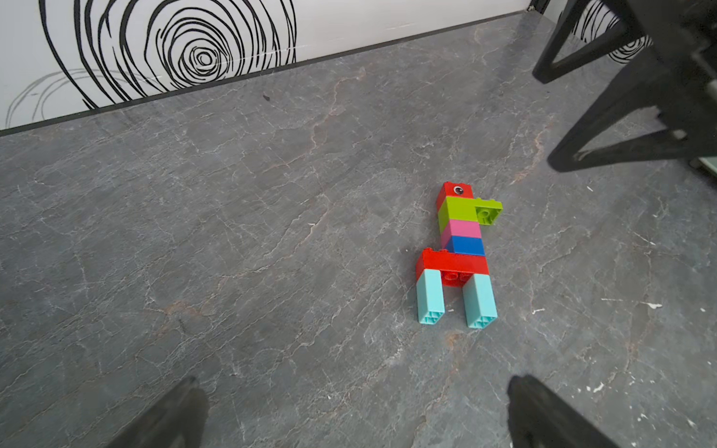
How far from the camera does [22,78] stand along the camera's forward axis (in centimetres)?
37.7

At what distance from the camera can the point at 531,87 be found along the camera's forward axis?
0.55 metres

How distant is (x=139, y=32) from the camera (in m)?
0.41

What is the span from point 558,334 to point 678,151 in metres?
0.21

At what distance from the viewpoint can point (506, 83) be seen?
547mm

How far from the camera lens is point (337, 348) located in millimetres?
293

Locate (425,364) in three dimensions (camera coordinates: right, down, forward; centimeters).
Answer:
(5.9, 11.6, 29.5)

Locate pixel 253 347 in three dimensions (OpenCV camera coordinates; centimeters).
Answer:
(-9.1, 10.0, 28.6)

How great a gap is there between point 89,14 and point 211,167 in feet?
0.74

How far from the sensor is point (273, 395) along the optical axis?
0.884 ft

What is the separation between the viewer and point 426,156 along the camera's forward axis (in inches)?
17.07

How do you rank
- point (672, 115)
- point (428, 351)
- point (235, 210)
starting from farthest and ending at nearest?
1. point (235, 210)
2. point (428, 351)
3. point (672, 115)

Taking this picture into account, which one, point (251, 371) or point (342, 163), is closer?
point (251, 371)

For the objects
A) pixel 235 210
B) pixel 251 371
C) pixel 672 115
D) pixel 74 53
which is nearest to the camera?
pixel 672 115

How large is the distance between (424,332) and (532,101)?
42.5 cm

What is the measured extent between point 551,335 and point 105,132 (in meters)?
0.55

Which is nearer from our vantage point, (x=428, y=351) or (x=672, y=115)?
(x=672, y=115)

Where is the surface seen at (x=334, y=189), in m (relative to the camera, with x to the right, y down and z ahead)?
(-0.029, -0.040, 0.387)

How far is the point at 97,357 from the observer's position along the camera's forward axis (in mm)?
268

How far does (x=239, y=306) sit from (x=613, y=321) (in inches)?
14.68

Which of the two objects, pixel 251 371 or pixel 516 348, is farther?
pixel 516 348

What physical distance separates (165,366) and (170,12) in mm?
406

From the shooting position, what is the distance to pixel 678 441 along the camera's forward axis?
0.28 m
